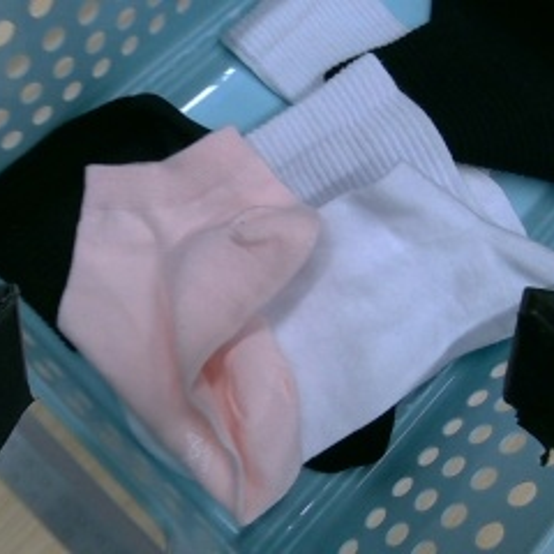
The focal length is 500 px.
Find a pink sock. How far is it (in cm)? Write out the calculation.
Pixel: (192, 335)
Endpoints: (177, 453), (199, 142)
Apparent size = sqrt((199 - 177)^2 + (453 - 142)^2) = 312 px
Actual size ≈ 11.3 cm
Depth = focal length * actual size / apparent size = 500 * 11.3 / 312 = 18.1 cm
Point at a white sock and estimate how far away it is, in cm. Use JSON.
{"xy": [409, 278], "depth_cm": 19.4}
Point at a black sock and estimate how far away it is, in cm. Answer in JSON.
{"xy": [513, 79], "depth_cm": 21.8}
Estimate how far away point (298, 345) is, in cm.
19.6
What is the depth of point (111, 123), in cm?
20.1
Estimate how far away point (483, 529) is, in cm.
14.1
